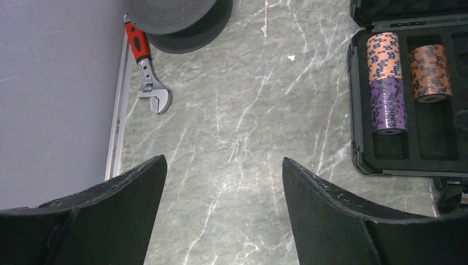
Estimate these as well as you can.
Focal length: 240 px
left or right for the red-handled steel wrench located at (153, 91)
left
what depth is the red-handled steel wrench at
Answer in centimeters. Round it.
45 centimetres
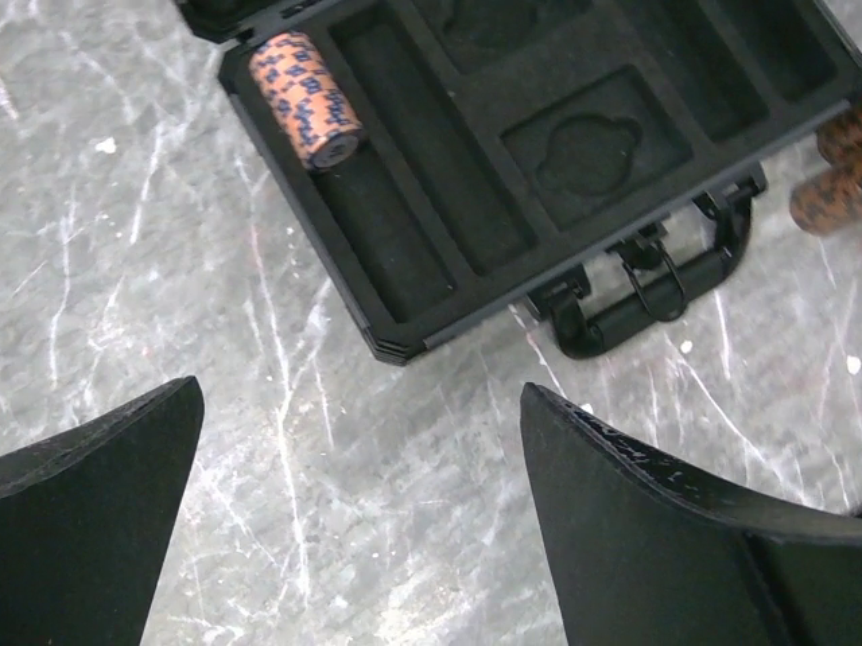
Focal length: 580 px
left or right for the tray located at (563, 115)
right
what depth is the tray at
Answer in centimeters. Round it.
34 centimetres
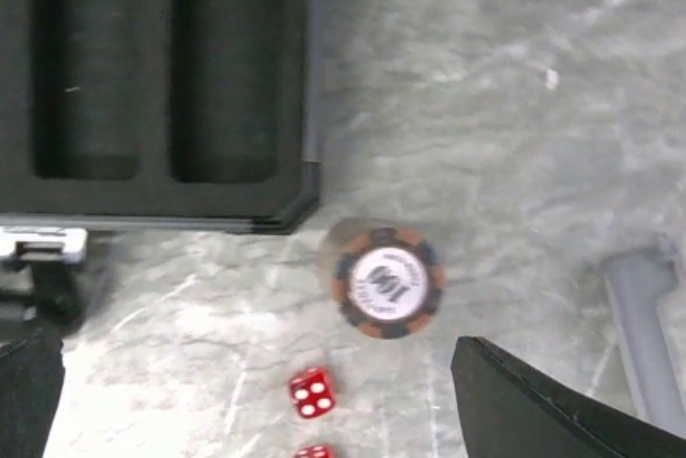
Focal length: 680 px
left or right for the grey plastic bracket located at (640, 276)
right
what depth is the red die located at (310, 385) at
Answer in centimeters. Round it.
30 centimetres
